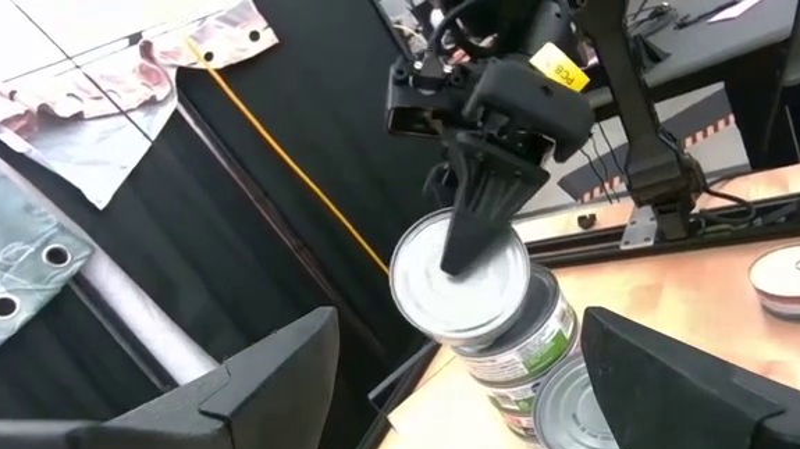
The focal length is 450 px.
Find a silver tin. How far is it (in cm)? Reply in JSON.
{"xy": [461, 307], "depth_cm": 27.0}
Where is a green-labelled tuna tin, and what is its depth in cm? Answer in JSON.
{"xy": [508, 363], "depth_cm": 28.0}
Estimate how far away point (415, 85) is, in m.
0.287
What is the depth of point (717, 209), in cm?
67.3
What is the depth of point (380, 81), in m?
1.808
